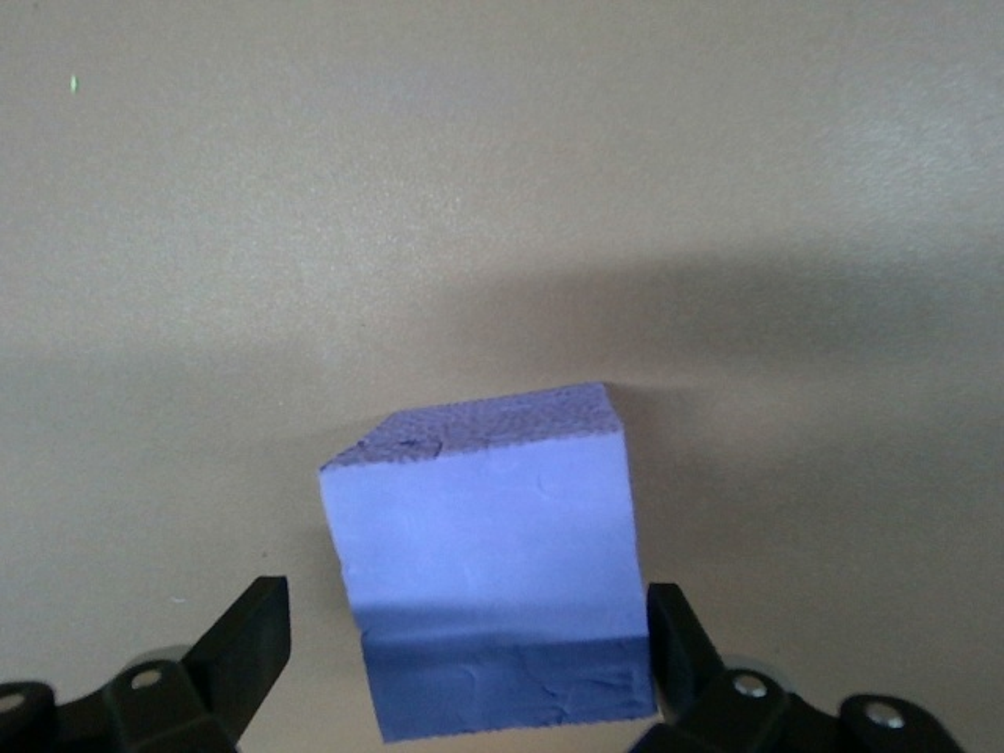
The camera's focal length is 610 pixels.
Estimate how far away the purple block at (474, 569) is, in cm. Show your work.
Physical span ~ 5.9 cm
Edge pixels: (348, 588), (633, 547)
Span in the image = sqrt((633 - 348)**2 + (588 - 547)**2) = 288 px
Distance = focal length * physical span / span in the image = 610 * 5.9 / 288 = 12.5 cm
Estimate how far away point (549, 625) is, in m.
0.122
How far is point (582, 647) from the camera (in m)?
0.122
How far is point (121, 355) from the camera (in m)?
0.182
